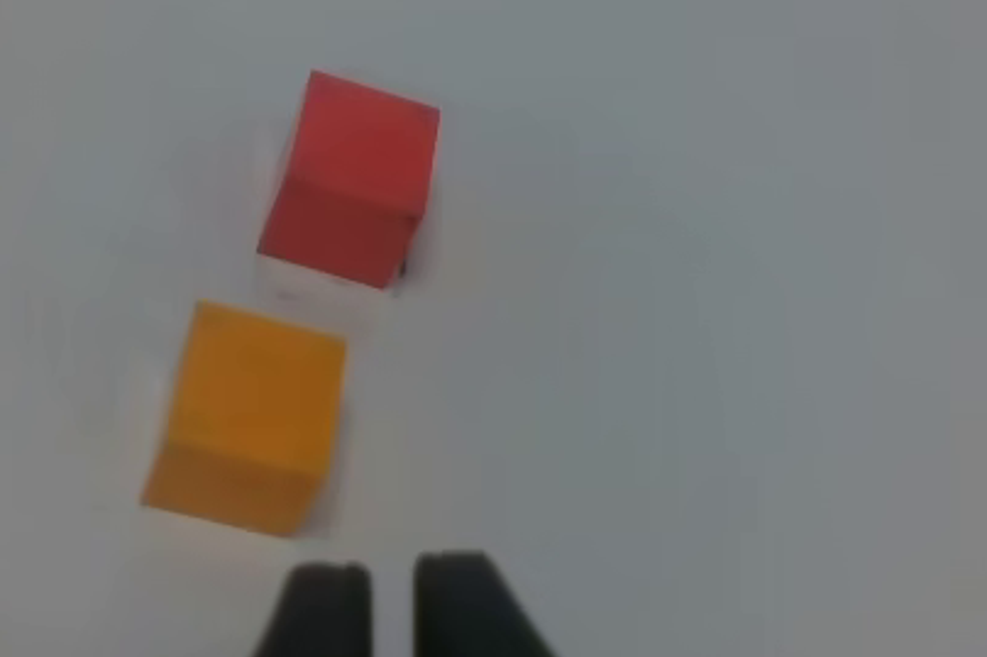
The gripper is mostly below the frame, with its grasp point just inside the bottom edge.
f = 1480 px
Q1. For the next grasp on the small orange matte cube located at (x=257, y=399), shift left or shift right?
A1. Left

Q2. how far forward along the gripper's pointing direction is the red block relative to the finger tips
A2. ~27.9 centimetres

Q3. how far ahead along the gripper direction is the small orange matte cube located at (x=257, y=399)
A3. ~21.6 centimetres

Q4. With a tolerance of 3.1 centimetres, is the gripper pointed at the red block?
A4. No

